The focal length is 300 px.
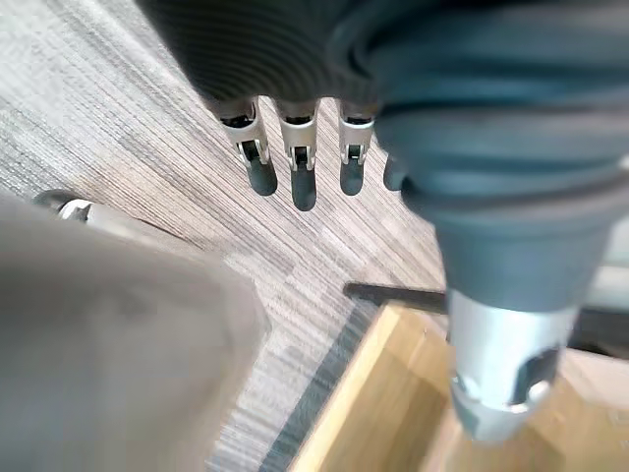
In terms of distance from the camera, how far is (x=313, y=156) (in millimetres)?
142

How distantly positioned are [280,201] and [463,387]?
18.18 inches

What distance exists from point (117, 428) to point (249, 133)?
0.403 ft

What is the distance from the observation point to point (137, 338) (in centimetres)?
13.3

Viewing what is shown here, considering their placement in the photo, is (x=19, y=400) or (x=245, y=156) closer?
(x=19, y=400)

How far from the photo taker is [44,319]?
0.099 meters

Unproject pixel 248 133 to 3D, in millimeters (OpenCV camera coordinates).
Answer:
(-32, -46, 123)

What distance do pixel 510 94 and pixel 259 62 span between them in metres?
0.049

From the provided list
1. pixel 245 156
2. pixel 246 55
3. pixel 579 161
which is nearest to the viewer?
pixel 579 161

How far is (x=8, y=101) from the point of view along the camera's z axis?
0.346 metres

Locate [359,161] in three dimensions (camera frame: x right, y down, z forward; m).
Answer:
(0.018, -0.042, 0.150)

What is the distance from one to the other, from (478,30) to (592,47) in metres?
0.013

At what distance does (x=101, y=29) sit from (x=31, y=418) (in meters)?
0.505

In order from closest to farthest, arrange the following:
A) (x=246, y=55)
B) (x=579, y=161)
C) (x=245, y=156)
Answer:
(x=579, y=161) < (x=246, y=55) < (x=245, y=156)

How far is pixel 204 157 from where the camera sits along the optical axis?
1.467ft

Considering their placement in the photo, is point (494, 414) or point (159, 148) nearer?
point (494, 414)

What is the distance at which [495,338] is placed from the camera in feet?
0.183

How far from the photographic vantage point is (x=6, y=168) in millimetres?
342

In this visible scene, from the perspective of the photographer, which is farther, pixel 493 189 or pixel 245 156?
pixel 245 156

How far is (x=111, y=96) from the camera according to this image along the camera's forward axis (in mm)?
395

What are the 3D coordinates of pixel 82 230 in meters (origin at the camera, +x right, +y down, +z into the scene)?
(-0.131, -0.007, 0.160)

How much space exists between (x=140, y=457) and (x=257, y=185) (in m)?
0.130

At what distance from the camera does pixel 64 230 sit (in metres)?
0.144
